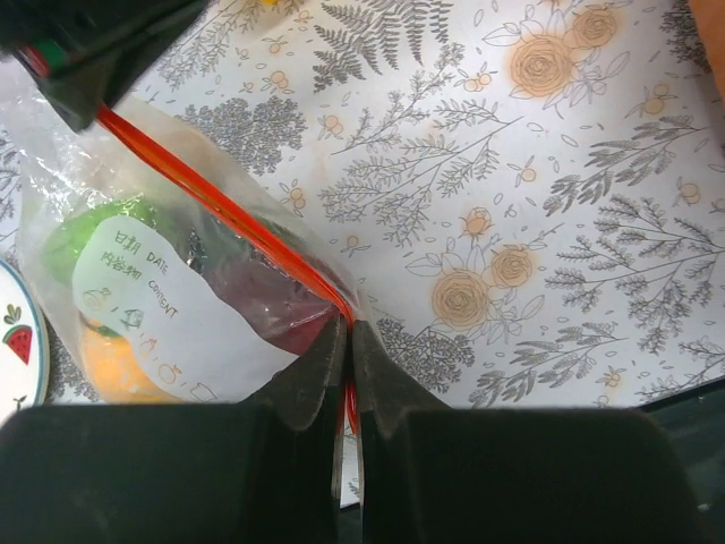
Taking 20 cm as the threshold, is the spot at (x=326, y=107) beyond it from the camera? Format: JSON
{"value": true}
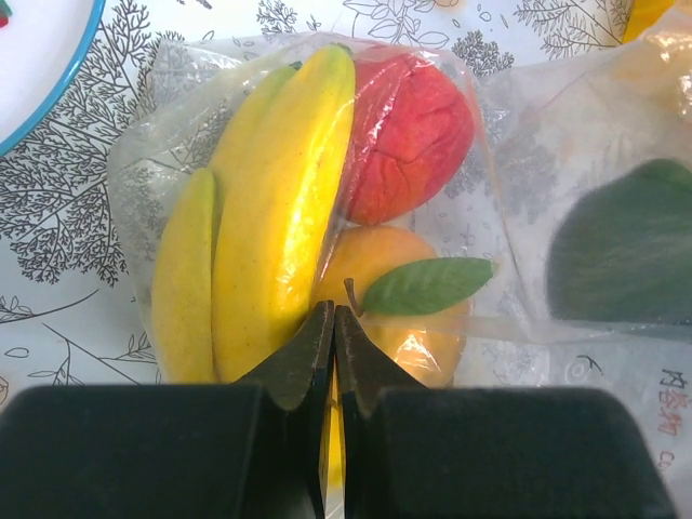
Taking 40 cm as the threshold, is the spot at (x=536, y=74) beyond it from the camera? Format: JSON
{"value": false}
